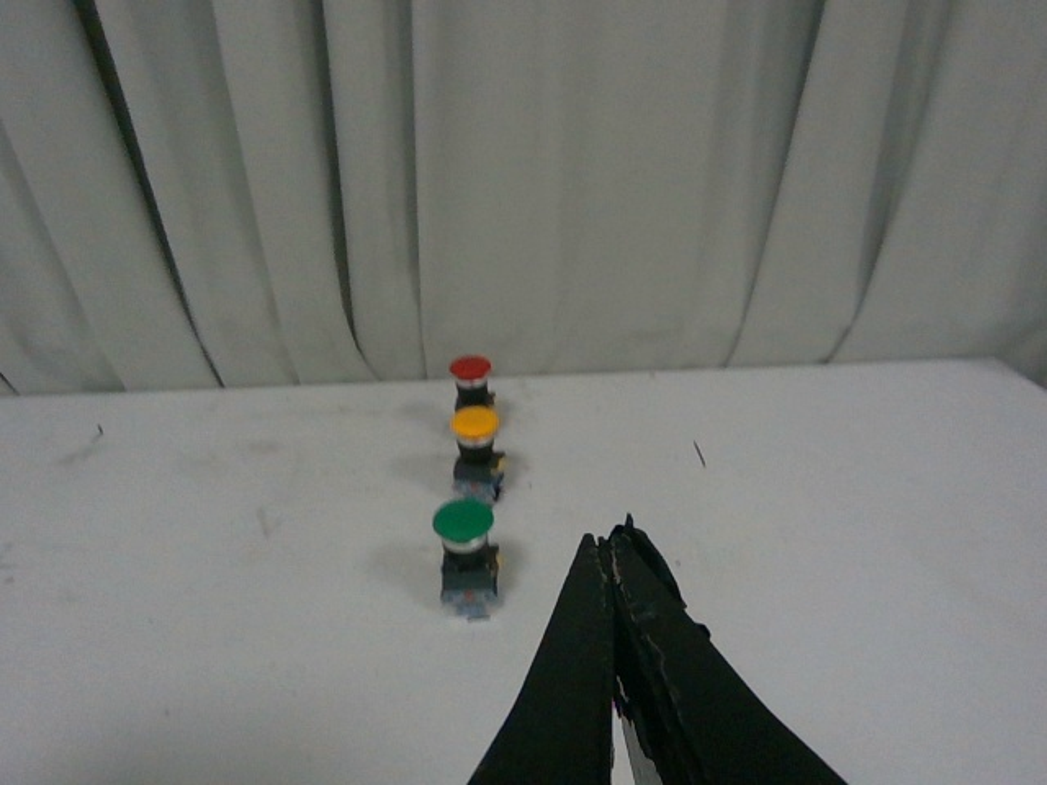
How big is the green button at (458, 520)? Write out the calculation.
Physical size ≈ 3.5 cm
Edges: (434, 520), (491, 520)
Size in the image = 491 - 434 = 57 px
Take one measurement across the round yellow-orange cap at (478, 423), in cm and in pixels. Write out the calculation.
Physical size ≈ 3.5 cm
Edges: (452, 423), (498, 423)
Size in the image = 498 - 452 = 46 px
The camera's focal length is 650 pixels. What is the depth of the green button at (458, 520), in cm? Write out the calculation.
Depth = focal length * physical size / size in the image = 650 * 3.5 / 57 = 39.9 cm
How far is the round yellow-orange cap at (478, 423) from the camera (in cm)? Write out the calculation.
Depth = focal length * physical size / size in the image = 650 * 3.5 / 46 = 49.5 cm
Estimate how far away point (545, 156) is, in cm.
57.6
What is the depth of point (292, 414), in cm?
66.6
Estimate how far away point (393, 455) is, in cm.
59.7
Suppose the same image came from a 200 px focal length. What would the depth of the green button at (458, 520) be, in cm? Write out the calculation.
Depth = focal length * physical size / size in the image = 200 * 3.5 / 57 = 12.3 cm
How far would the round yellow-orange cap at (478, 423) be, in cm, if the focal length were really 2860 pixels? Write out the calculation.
Depth = focal length * physical size / size in the image = 2860 * 3.5 / 46 = 217.6 cm
